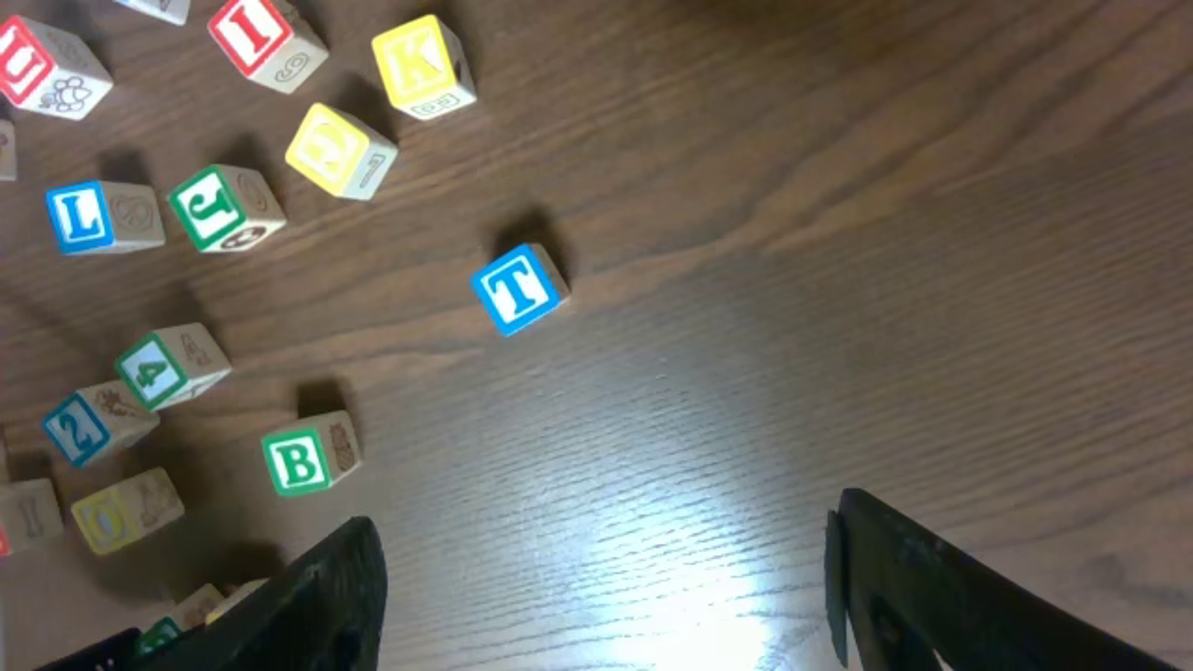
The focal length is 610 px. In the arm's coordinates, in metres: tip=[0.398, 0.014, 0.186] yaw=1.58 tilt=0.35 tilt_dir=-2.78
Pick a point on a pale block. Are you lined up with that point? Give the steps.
Pale block: at (131, 509)
Where the gripper would land: (643, 366)
Gap right in the picture ~ -0.256 m
Gap up in the picture ~ -0.077 m
Picture right, in the arm's axes = (cos(yaw), sin(yaw)) = (cos(1.58), sin(1.58)) = (-0.009, 1.000)
Picture up, in the arm's axes = (-sin(yaw), cos(yaw)) = (-1.000, -0.009)
Move = gap right * picture right + gap up * picture up = -0.256 * (-0.009, 1.000) + (-0.077) * (-1.000, -0.009) = (0.079, -0.255) m
Target = tip + move = (0.398, 0.014) + (0.079, -0.255) = (0.477, -0.241) m
Distance to move = sqrt(0.079**2 + (-0.255)**2) = 0.267 m
Lined up (within 0.02 m)? 0.267 >= 0.02, so no
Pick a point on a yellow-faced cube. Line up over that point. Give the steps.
Yellow-faced cube: at (342, 155)
Where the gripper would land: (643, 366)
Gap right in the picture ~ -0.129 m
Gap up in the picture ~ 0.094 m
Picture right, in the arm's axes = (cos(yaw), sin(yaw)) = (cos(1.58), sin(1.58)) = (-0.009, 1.000)
Picture up, in the arm's axes = (-sin(yaw), cos(yaw)) = (-1.000, -0.009)
Move = gap right * picture right + gap up * picture up = -0.129 * (-0.009, 1.000) + 0.094 * (-1.000, -0.009) = (-0.093, -0.130) m
Target = tip + move = (0.398, 0.014) + (-0.093, -0.130) = (0.305, -0.116) m
Distance to move = sqrt((-0.093)**2 + (-0.130)**2) = 0.160 m
Lined up before the move (within 0.02 m)? 0.160 >= 0.02, so no
